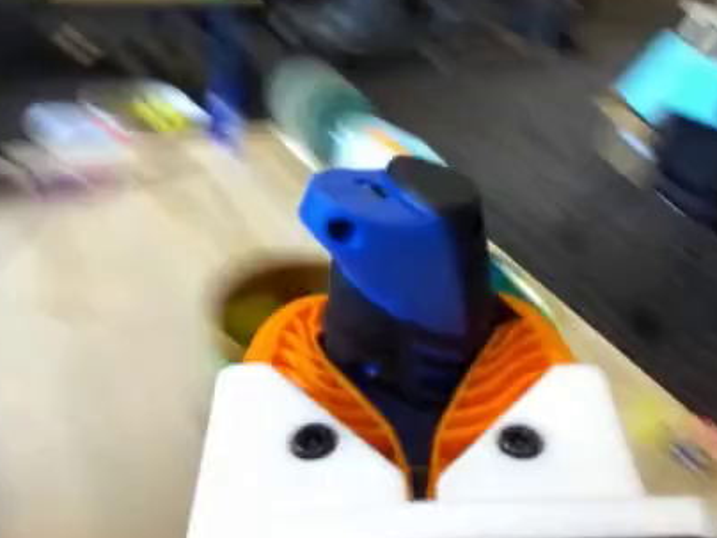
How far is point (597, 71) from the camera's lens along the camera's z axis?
180.53 inches

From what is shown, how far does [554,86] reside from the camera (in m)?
4.221

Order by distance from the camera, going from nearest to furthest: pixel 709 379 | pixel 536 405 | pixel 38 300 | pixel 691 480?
pixel 536 405 < pixel 691 480 < pixel 38 300 < pixel 709 379

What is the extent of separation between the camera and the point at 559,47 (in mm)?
4938

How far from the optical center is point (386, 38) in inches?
168.20

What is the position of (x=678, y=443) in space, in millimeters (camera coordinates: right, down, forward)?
(279, 152, 548)

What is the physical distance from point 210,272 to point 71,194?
0.745 feet

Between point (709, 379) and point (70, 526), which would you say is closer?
point (70, 526)

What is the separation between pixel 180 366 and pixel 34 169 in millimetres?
409

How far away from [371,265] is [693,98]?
2.160 metres

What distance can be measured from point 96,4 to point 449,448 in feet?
8.758

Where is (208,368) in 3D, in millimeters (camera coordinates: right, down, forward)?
(-134, 89, 599)

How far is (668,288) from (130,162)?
7.072 ft

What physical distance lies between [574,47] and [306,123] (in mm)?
4710

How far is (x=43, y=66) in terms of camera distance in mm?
2218

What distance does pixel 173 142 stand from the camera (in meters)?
0.952

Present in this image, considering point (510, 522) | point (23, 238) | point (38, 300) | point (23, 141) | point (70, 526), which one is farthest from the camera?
point (23, 141)

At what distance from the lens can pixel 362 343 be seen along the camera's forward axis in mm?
147

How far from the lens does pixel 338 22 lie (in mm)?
4082

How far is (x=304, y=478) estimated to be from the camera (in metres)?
0.112

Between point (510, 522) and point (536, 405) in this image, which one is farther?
point (536, 405)

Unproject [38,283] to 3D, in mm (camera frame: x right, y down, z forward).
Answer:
(-316, 14, 669)

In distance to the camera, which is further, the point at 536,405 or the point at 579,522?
the point at 536,405
